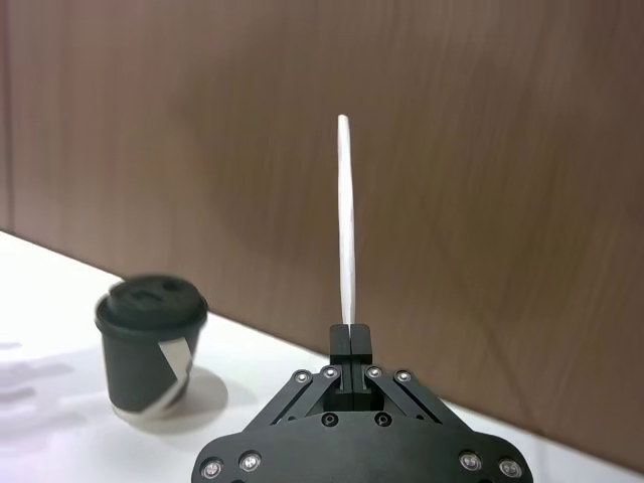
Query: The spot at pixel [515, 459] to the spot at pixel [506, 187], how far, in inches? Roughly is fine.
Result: It comes to 13 in.
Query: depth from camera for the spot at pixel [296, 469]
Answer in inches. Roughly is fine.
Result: 4 in or so.
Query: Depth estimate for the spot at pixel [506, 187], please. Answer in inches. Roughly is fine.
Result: Depth: 15 in.
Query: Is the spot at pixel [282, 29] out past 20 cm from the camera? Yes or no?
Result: yes
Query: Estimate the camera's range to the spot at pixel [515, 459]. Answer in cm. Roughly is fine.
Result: It's 10 cm away.
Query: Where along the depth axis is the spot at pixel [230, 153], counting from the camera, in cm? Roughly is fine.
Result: It's roughly 47 cm from the lens.
